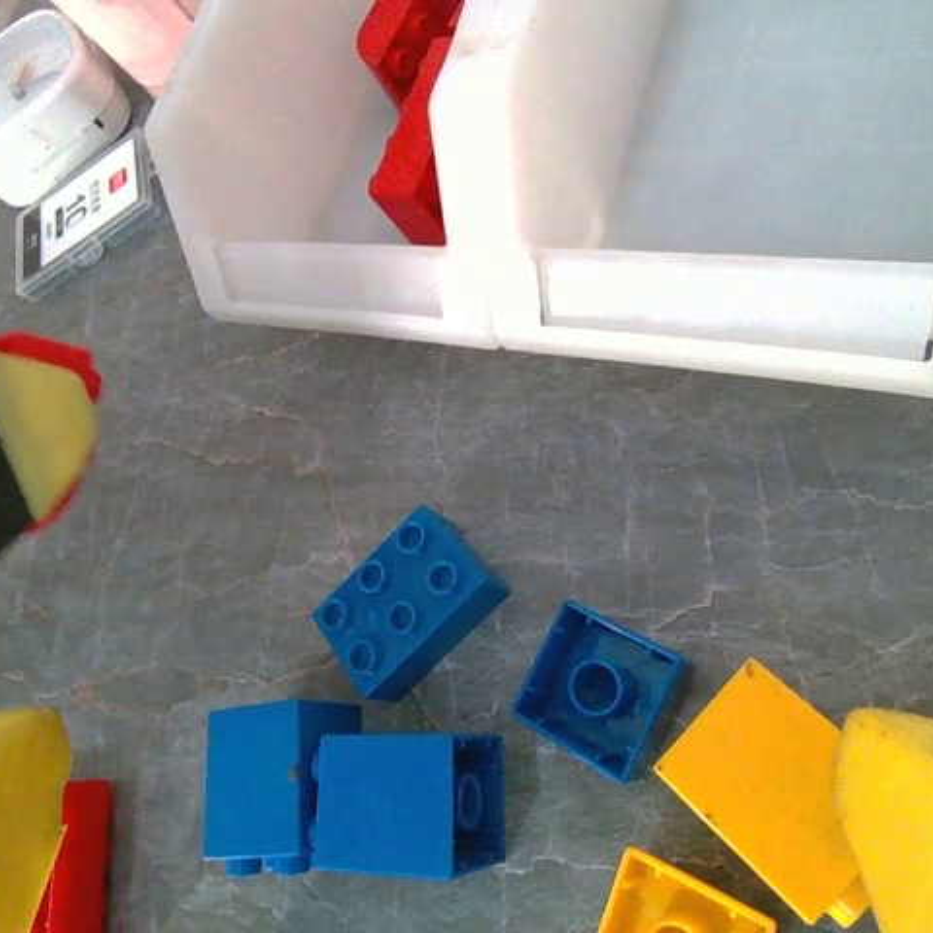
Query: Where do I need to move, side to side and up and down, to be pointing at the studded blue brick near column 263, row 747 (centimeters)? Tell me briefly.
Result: Approximately 5.1 cm left and 8.7 cm down.
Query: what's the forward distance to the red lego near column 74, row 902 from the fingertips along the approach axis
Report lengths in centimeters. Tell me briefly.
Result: 8.3 cm forward.
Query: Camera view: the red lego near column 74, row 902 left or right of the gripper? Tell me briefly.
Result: Going by the photo, left.
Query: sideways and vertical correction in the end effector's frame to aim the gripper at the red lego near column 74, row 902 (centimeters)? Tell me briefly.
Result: Move the gripper 11.9 cm left and 15.6 cm down.
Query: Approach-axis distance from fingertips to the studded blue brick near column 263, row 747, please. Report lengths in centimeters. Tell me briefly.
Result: 8.1 cm along the approach axis.
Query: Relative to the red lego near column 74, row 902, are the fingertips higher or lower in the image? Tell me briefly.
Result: The fingertips are higher in the image.
